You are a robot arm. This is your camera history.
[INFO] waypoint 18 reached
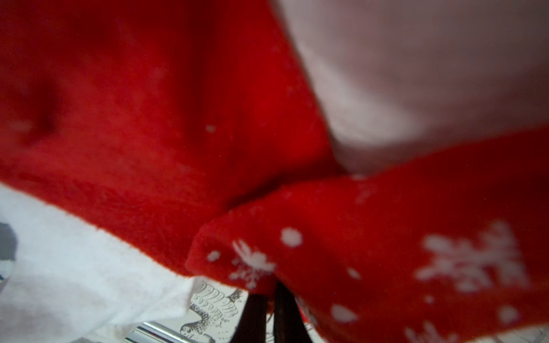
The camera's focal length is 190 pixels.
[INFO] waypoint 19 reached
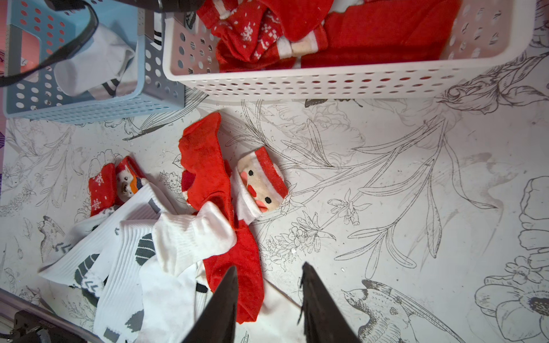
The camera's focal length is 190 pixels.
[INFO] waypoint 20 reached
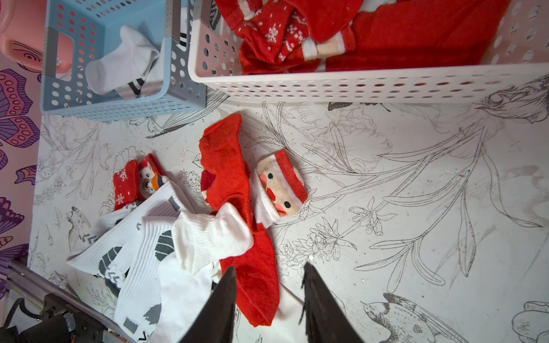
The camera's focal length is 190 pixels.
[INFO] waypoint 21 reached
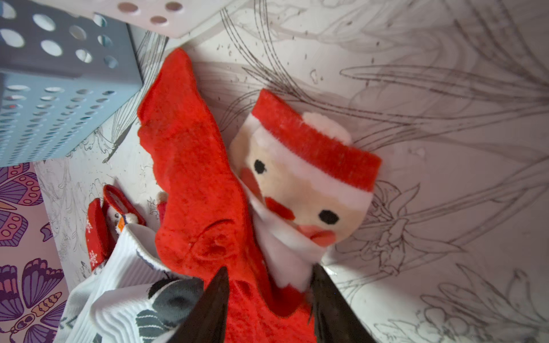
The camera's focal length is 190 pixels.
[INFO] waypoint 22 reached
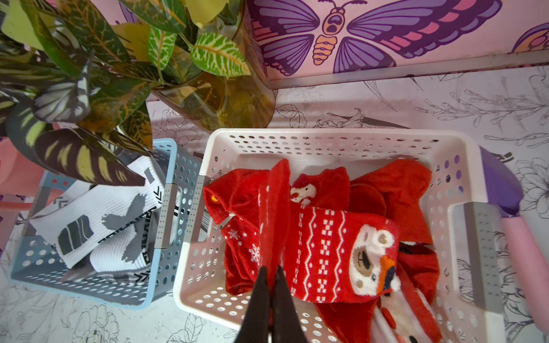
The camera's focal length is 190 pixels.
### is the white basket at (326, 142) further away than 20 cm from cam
Yes.

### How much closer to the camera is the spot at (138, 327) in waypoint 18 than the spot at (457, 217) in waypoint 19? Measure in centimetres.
3.7 cm.

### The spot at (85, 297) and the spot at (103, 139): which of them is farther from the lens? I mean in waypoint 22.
The spot at (85, 297).

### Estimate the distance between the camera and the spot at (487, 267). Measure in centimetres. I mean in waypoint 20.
18.1 cm.

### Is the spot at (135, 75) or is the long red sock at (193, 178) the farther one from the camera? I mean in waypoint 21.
The spot at (135, 75).

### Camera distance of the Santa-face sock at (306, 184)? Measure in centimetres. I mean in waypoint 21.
8.4 cm.

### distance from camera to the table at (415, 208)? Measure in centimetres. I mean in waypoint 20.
20.3 cm.

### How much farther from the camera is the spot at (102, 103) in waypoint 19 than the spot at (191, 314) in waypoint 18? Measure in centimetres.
10.0 cm.

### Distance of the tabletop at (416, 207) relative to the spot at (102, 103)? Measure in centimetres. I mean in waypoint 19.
38.4 cm.

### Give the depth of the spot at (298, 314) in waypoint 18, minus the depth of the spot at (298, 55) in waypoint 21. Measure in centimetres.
-3.1 cm.

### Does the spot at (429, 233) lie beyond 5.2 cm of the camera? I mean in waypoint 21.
Yes.

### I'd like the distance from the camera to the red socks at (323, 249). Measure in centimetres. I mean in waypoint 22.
19.1 cm.

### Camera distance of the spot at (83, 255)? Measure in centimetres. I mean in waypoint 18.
8.1 cm.

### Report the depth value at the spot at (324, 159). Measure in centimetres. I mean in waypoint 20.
23.8 cm.

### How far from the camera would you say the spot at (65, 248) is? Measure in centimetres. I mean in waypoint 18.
8.0 cm.

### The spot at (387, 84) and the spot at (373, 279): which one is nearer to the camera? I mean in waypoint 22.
The spot at (373, 279).

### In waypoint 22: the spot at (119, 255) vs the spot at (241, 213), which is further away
The spot at (119, 255).

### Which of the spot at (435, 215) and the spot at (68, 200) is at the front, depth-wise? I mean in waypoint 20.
The spot at (435, 215).

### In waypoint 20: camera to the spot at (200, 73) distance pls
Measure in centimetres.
21.5 cm.

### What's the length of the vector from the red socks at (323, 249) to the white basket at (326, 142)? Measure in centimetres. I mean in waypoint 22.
11.8 cm.

